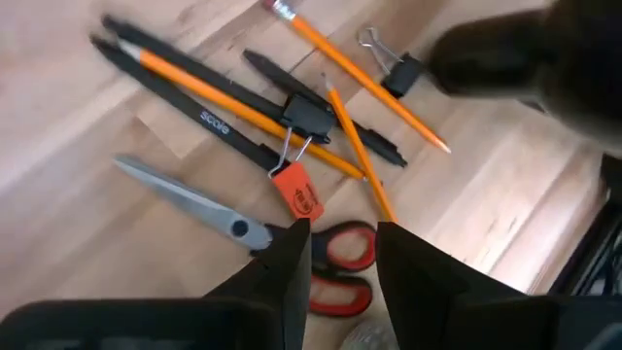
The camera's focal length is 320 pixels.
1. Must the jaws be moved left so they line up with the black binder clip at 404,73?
Nope
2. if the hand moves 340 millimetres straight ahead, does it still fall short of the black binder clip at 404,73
Nope
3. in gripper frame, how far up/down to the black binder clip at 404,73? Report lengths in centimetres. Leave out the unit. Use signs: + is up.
4.4
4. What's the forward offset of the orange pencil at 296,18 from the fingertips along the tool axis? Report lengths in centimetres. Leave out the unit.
12.8
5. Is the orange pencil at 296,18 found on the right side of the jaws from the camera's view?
Nope
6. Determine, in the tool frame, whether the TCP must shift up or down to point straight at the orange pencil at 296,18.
up
